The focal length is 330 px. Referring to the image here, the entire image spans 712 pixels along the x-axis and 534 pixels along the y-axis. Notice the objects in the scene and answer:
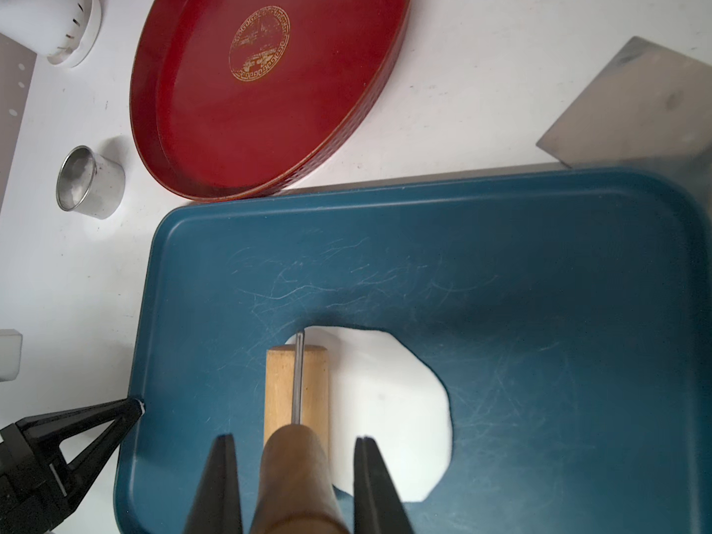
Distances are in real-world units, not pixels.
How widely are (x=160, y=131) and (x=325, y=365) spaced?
0.309m

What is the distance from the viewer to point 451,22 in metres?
0.242

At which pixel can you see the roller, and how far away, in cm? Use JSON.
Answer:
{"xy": [282, 388], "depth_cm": 18.3}

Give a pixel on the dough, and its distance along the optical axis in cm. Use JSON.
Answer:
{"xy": [390, 409], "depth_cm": 20.8}

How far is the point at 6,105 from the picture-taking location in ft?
1.680

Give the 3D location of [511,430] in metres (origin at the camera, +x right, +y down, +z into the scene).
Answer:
(0.082, 0.081, 0.188)

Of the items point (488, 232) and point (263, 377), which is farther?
point (263, 377)

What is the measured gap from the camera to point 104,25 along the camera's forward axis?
1.401ft

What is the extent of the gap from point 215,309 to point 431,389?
0.180 m

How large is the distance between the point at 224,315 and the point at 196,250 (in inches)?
2.65

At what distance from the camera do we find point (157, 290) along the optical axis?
302 mm

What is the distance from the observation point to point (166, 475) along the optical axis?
26.4 centimetres

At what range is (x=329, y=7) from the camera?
0.279 meters

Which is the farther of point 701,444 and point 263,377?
point 263,377

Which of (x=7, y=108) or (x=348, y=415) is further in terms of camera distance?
(x=7, y=108)

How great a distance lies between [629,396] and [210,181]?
32.3cm

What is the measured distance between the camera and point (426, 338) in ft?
0.690

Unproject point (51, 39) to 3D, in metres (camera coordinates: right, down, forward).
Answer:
(-0.404, -0.281, 0.401)

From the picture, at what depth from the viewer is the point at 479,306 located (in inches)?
8.00
